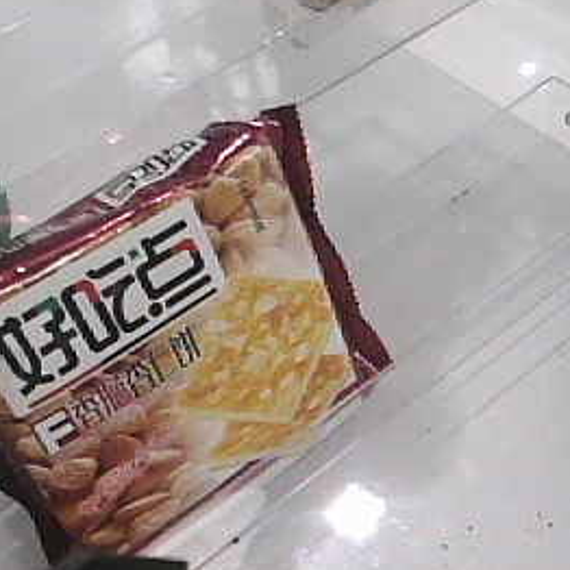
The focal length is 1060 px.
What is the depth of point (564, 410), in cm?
43.4
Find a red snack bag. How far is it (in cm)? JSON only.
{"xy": [159, 342], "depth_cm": 34.7}
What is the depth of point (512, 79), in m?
0.563
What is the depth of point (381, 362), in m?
0.426
